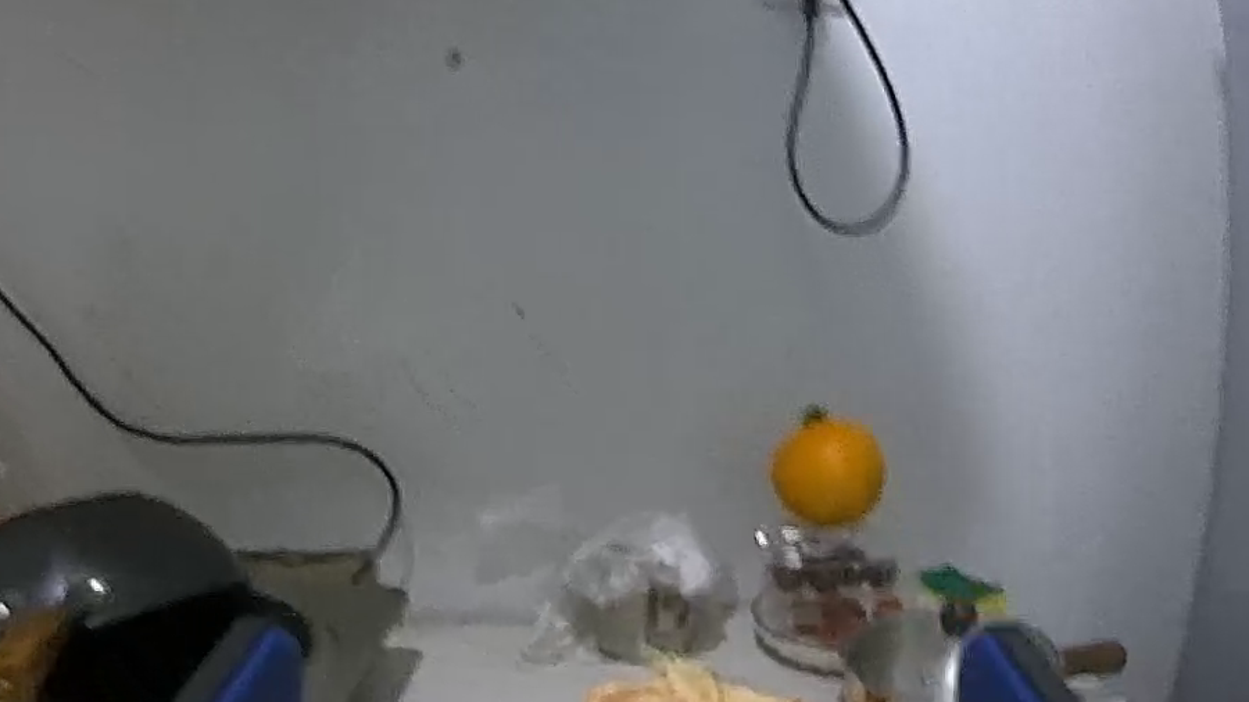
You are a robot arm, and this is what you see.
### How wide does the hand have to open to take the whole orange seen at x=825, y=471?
Around 0.094 m.

